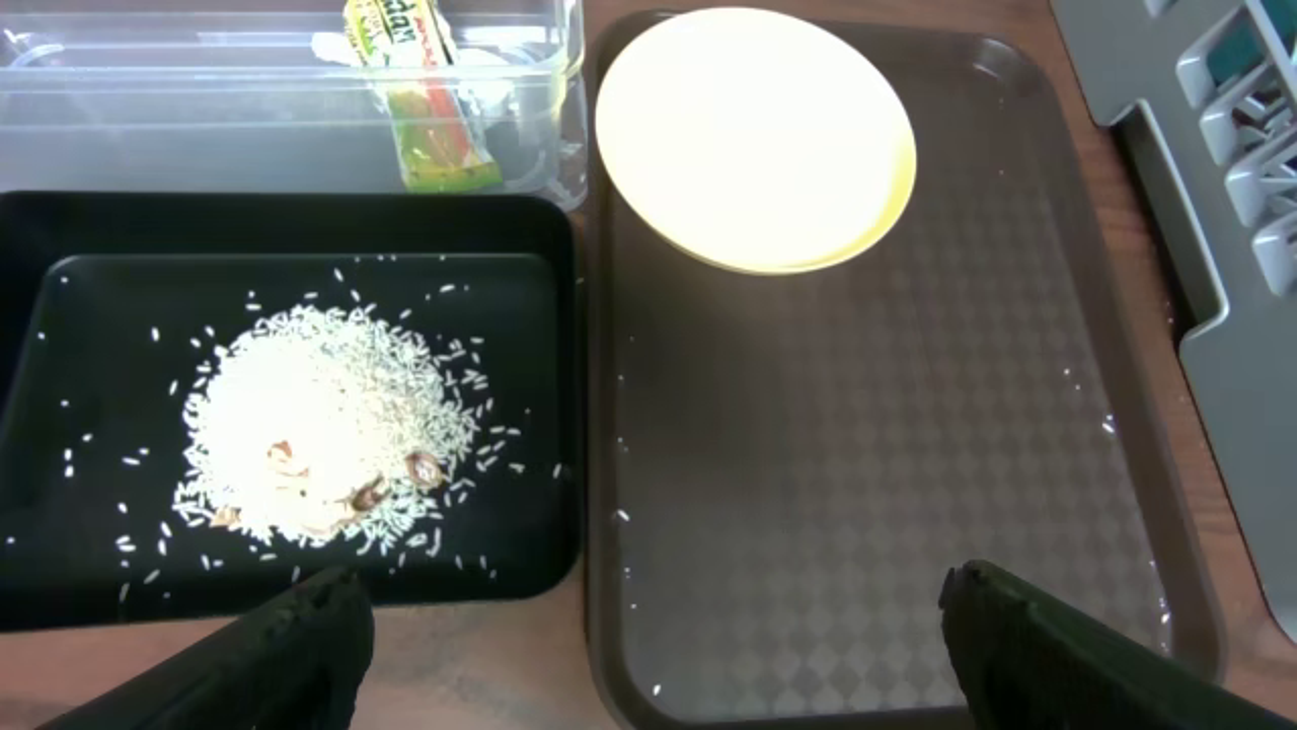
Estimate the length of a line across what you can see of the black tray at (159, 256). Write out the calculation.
Physical size: about 17.5 cm
Edge pixels: (290, 197), (290, 576)
Apparent size = 576 - 197 = 379 px
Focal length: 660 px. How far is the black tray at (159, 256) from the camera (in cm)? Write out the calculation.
Distance from the camera = focal length * physical size / apparent size = 660 * 17.5 / 379 = 30.5 cm
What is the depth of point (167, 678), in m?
0.064
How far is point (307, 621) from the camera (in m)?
0.080
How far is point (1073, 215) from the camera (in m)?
0.399
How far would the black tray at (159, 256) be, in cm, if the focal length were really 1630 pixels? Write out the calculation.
Distance from the camera = focal length * physical size / apparent size = 1630 * 17.5 / 379 = 75.3 cm
